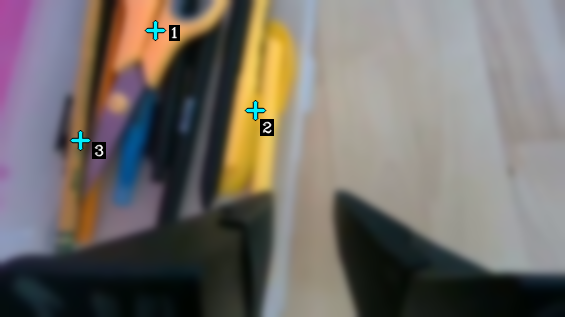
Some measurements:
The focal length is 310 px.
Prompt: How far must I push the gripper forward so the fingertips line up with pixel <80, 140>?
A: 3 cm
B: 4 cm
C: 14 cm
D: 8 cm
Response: B

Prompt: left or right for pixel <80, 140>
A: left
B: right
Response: A

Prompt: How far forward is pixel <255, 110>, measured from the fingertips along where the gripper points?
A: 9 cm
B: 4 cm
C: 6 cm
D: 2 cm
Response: C

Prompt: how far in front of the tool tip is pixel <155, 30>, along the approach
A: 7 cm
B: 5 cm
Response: A

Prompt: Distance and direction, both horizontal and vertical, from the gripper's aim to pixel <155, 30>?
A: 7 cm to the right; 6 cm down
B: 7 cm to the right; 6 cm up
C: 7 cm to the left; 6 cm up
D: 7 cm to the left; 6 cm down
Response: C

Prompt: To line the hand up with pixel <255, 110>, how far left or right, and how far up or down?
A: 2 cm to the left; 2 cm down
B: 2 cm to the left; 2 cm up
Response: B

